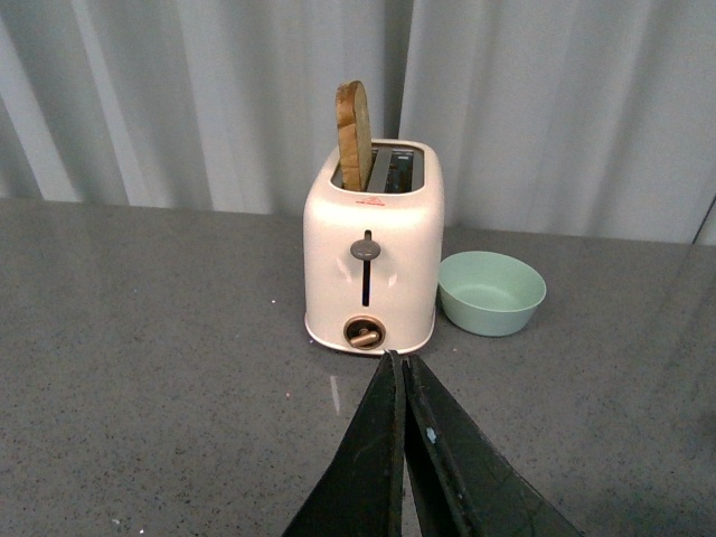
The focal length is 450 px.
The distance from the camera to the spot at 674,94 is 23 in.
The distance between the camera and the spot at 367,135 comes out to 18 in.
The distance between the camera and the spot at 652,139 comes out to 24 in.
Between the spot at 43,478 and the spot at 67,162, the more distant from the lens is the spot at 67,162.
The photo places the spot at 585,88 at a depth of 23 in.
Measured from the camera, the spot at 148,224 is 28 in away.
